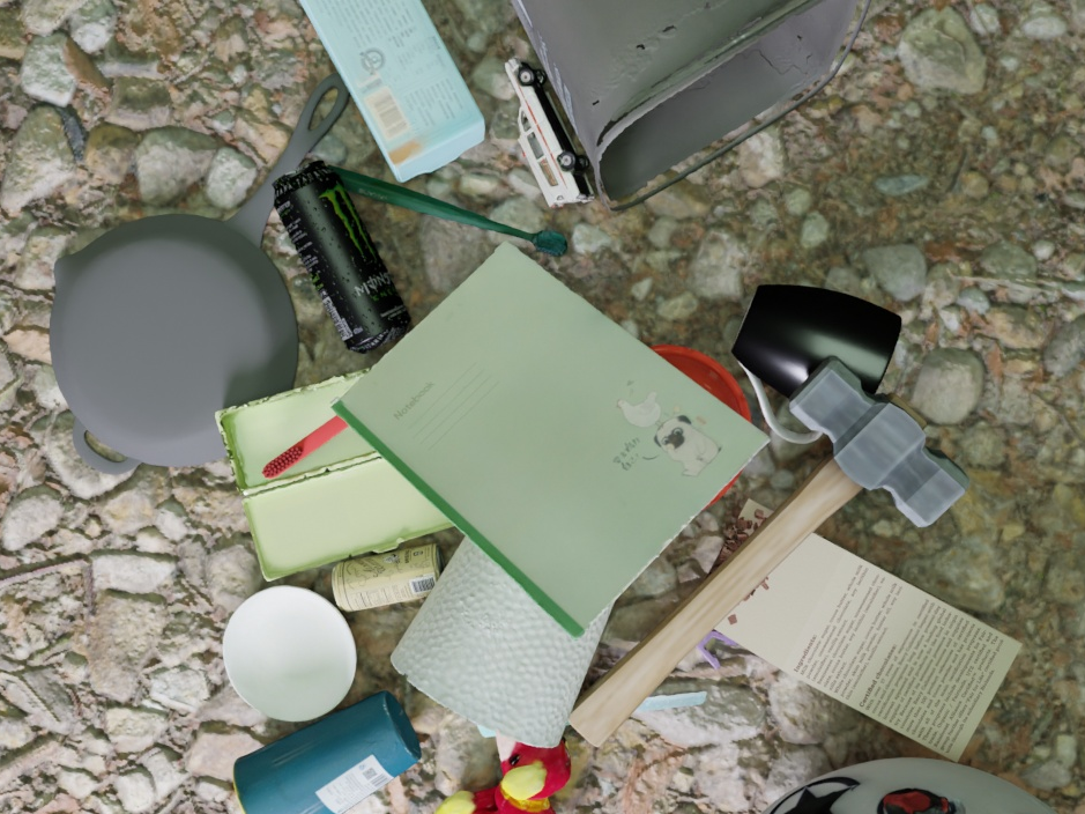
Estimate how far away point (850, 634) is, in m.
0.732
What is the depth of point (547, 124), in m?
0.764
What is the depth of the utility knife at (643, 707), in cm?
80.7
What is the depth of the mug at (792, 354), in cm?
76.4
